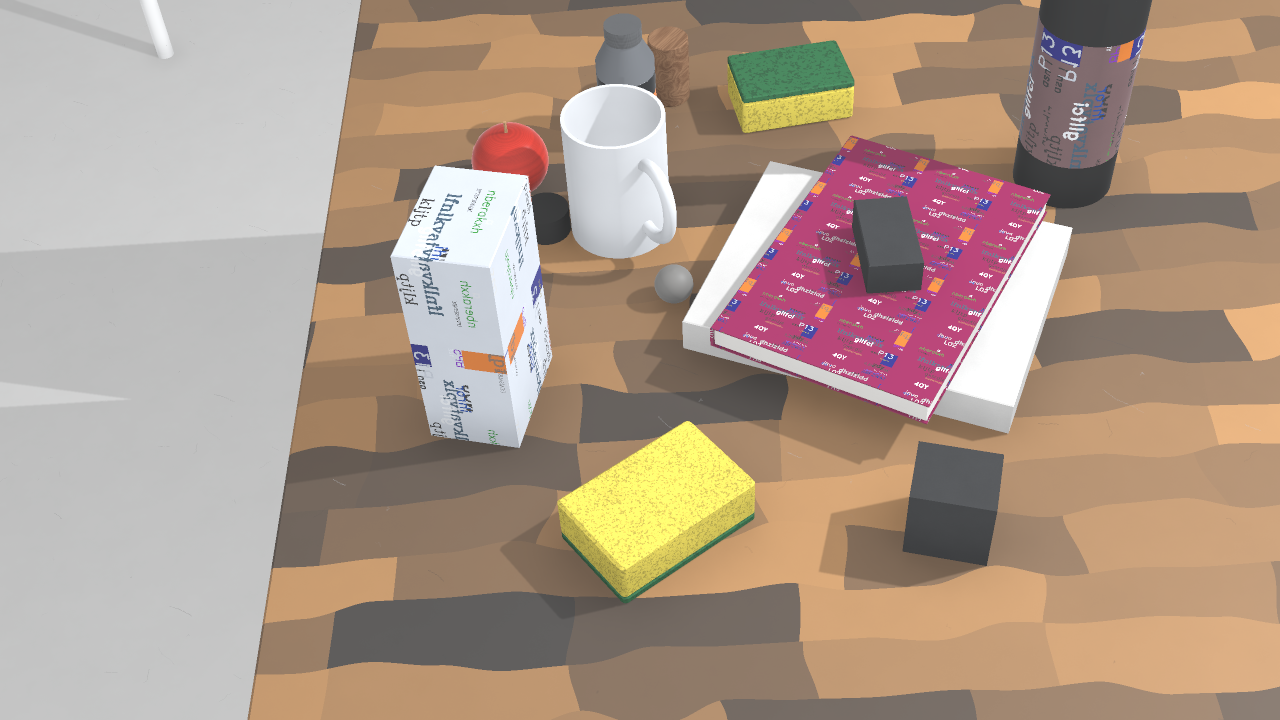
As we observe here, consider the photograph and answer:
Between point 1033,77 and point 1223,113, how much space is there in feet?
0.737

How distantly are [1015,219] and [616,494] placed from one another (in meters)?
0.374

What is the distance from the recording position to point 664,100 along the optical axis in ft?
4.250

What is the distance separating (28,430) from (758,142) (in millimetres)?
1295

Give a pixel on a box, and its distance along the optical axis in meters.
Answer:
[474, 304], 0.950 meters

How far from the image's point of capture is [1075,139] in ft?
3.735

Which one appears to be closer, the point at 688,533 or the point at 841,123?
the point at 688,533

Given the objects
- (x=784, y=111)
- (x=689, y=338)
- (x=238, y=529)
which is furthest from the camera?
(x=238, y=529)

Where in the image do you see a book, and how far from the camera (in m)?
(884, 333), 1.041 m

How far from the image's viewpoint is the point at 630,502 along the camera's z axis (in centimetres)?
96.2

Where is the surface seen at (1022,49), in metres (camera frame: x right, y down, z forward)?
(0.333, -0.271, 1.332)

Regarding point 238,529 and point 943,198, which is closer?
point 943,198

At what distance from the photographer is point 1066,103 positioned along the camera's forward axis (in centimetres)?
111.9

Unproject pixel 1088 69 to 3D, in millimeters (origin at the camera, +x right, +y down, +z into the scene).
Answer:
(321, -208, 1093)

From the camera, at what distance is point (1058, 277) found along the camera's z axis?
3.682 ft

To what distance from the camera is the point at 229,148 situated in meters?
2.517

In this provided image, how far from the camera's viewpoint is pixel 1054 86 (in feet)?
3.661

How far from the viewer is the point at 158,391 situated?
2.146 m

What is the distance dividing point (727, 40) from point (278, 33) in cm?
158.4
